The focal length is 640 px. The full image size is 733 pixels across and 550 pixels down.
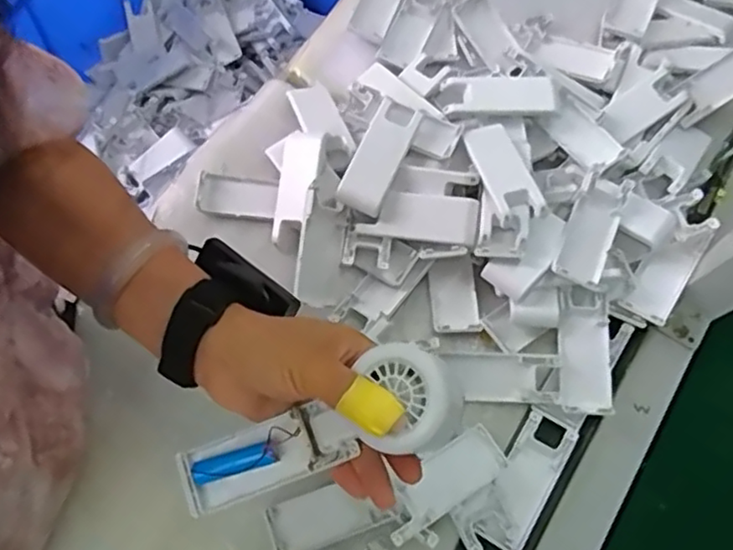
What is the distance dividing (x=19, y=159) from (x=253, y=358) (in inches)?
7.36

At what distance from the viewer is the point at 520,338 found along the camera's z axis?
537mm

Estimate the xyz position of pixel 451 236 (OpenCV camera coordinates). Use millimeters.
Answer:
(69, -31, 528)

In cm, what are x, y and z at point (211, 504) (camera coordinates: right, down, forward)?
(-9.2, 13.6, 37.5)

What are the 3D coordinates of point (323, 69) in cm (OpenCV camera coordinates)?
(-4.2, -20.0, 62.2)

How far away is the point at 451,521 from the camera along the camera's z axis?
0.48 m

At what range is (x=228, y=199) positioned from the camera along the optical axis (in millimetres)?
565

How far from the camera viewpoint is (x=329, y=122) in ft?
1.85

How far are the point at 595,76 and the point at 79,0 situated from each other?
0.64 metres

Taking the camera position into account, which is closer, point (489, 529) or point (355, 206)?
point (489, 529)

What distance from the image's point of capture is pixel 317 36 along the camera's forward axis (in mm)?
633

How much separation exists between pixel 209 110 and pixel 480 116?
41.5 centimetres

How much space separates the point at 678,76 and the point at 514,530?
45.1cm

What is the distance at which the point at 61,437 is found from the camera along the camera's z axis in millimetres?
420

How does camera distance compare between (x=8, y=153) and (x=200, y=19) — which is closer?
(x=8, y=153)

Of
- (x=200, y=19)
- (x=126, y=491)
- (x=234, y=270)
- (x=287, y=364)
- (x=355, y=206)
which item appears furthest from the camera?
(x=200, y=19)

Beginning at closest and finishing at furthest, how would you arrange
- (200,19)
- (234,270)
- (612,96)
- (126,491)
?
1. (234,270)
2. (126,491)
3. (612,96)
4. (200,19)

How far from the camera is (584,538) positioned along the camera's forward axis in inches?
19.84

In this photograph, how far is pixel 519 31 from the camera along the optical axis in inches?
25.36

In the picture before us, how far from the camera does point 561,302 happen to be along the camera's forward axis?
533 millimetres

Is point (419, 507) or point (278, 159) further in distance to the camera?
point (278, 159)

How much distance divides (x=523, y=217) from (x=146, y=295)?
0.30m

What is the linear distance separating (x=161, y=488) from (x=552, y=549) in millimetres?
297
